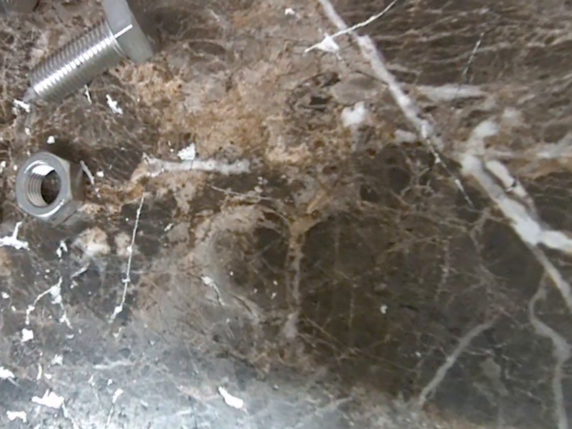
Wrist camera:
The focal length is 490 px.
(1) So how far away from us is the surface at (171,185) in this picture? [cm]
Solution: Looks like 18.3 cm.
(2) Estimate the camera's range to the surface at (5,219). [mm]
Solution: It's roughly 185 mm from the lens.
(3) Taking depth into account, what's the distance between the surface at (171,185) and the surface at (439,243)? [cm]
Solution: The distance is about 9.6 cm.
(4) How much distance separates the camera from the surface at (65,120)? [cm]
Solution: That's 18.6 cm.
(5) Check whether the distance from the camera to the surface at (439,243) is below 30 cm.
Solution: yes
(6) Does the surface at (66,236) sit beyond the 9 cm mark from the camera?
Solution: yes
